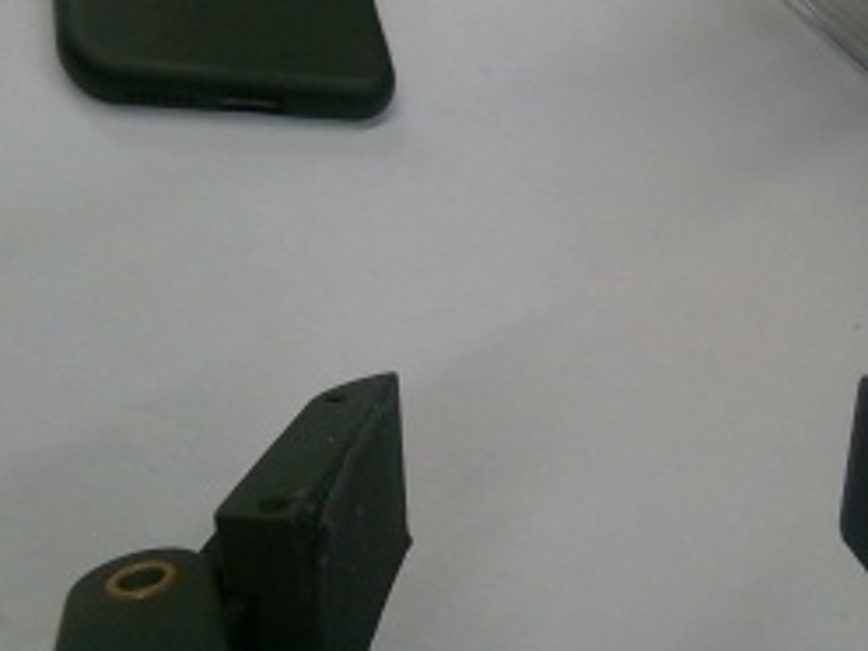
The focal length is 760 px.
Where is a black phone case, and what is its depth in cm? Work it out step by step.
Location: (278, 57)
Edge pixels: (61, 59), (390, 59)
Apparent size = 390 - 61 = 329 px
True size ≈ 7.6 cm
Depth = focal length * true size / apparent size = 760 * 7.6 / 329 = 17.6 cm
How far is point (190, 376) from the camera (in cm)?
15.5
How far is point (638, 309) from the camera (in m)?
0.210
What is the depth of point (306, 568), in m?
0.070
